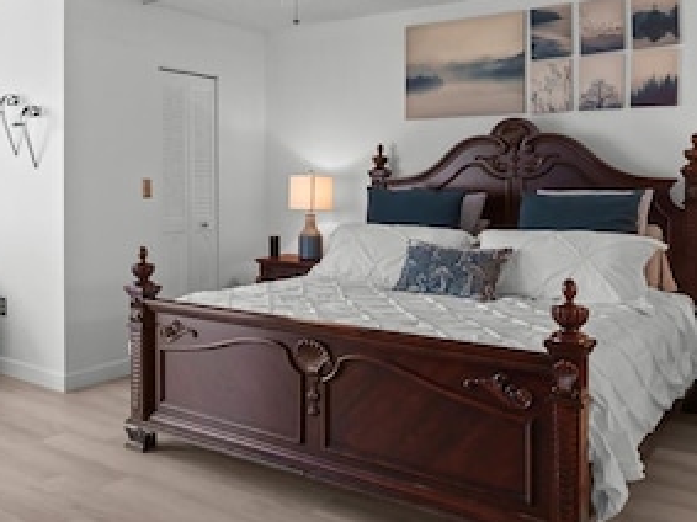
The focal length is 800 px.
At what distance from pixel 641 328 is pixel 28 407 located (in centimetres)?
317

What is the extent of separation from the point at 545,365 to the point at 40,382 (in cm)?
338

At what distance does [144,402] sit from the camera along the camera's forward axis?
3.73 metres

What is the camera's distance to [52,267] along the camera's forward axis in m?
4.72

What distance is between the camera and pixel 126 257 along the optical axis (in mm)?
5070

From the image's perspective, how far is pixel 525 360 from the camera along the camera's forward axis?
2682mm

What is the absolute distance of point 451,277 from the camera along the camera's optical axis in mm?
4082

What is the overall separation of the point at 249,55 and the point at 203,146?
87 centimetres

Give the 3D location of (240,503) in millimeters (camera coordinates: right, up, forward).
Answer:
(-434, -941, 3207)

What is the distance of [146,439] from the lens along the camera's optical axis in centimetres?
373

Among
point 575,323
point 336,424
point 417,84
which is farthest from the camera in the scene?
point 417,84

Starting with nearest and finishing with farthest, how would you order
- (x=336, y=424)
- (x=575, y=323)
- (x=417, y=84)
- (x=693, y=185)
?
(x=575, y=323)
(x=336, y=424)
(x=693, y=185)
(x=417, y=84)

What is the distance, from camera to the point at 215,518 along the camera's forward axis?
3.06 meters

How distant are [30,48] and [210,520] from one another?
3.17m

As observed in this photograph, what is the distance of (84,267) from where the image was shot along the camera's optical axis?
4776 millimetres

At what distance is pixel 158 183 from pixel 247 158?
93cm

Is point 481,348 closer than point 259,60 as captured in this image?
Yes

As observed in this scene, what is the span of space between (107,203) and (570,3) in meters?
3.06

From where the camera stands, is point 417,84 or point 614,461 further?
point 417,84

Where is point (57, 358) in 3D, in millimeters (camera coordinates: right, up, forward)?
(-1755, -580, 4754)

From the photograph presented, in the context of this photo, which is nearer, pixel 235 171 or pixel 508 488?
pixel 508 488

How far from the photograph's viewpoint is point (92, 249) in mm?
4817

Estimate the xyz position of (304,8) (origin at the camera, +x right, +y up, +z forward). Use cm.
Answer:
(-31, 171, 529)
